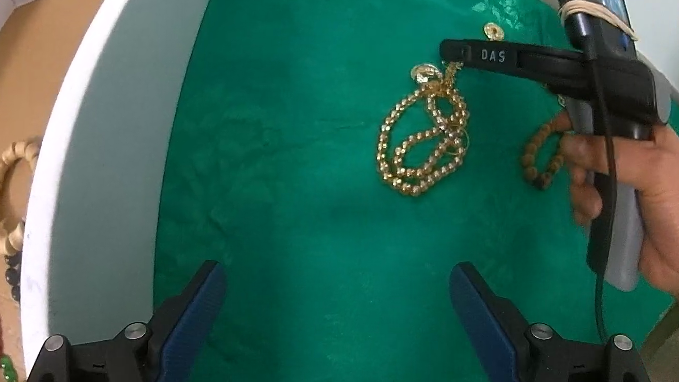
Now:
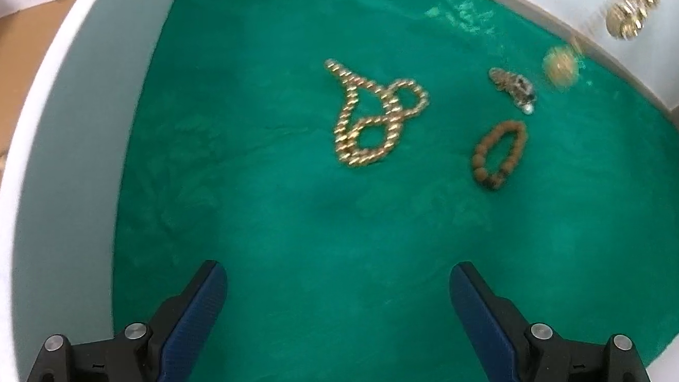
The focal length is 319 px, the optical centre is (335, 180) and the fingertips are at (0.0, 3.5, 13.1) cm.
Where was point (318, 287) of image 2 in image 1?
[377, 287]
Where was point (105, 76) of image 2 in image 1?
[147, 64]
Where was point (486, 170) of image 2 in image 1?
[536, 169]
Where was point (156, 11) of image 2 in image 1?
out of view
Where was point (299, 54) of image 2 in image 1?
[349, 46]
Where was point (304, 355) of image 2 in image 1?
[362, 357]
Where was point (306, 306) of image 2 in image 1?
[365, 307]
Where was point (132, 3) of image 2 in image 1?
out of view
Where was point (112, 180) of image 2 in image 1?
[154, 174]
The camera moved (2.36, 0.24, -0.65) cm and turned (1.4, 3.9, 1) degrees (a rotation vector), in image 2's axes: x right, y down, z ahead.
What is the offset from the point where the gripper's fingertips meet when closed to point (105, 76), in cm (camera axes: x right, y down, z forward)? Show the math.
Match in image 1: (147, 64)
Lens distortion: too large to triangulate
Depth ≈ 13.8 cm
Right of the camera ≈ -13.0 cm
Down from the camera ≈ -5.9 cm
Offset = (right, down, depth) - fingertips = (-13.0, -5.9, 13.8) - (0.0, 3.5, 13.1) = (-13.0, -9.4, 0.7) cm
Between the fingers? no
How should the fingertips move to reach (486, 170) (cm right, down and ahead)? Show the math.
Match in image 1: (536, 169)
Lens distortion: too large to triangulate
Depth ≈ 23.4 cm
Right of the camera ≈ 12.0 cm
Down from the camera ≈ -0.7 cm
Offset = (right, down, depth) - fingertips = (12.0, -0.7, 23.4) - (0.0, 3.5, 13.1) = (12.0, -4.2, 10.3) cm
Between the fingers? no
